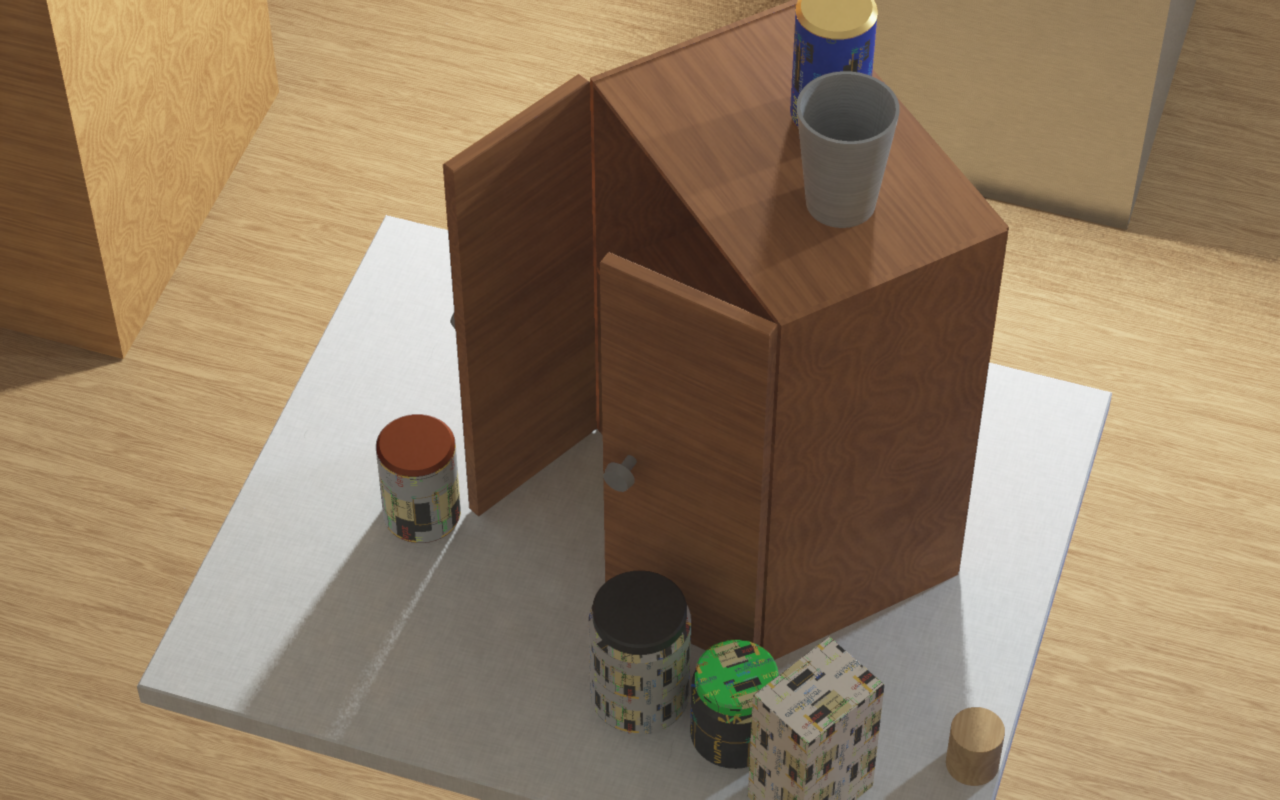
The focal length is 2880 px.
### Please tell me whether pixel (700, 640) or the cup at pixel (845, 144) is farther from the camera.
Pixel (700, 640)

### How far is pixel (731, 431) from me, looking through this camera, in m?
2.37m

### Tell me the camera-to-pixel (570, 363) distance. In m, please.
2.69m

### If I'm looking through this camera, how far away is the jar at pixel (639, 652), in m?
2.48m

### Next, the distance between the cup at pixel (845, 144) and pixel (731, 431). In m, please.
0.27m

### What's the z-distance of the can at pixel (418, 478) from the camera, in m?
2.63m

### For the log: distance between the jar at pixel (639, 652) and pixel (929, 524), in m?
0.31m

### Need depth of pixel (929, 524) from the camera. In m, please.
2.60m

